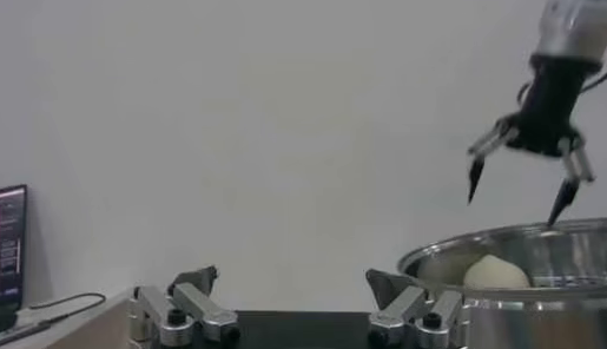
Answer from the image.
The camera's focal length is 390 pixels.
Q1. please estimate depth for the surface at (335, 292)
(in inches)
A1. 30 inches.

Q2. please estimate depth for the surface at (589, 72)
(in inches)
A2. 17 inches.

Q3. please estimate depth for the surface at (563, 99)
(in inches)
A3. 17 inches.

